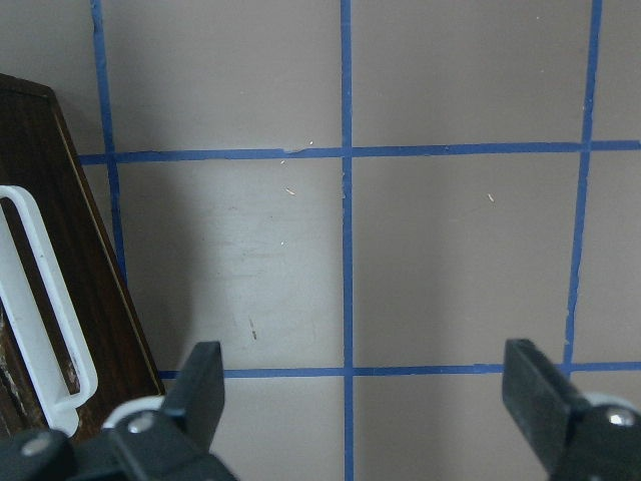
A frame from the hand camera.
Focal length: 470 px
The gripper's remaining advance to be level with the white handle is 15cm.
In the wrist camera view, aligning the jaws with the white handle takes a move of 21cm left and 11cm down.
